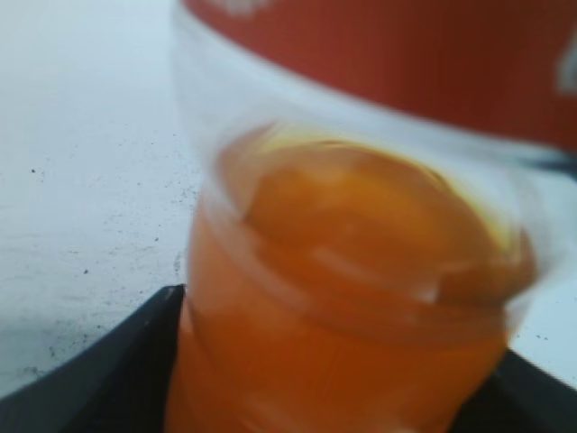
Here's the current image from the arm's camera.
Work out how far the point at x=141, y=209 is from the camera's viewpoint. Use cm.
Around 19.9 cm.
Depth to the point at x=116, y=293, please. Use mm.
Roughly 161 mm.
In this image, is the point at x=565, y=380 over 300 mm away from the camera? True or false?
false
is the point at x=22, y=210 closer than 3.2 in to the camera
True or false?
false
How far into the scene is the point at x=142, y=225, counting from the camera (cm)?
Approximately 19.1 cm.
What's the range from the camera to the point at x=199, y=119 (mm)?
Looks like 268 mm.
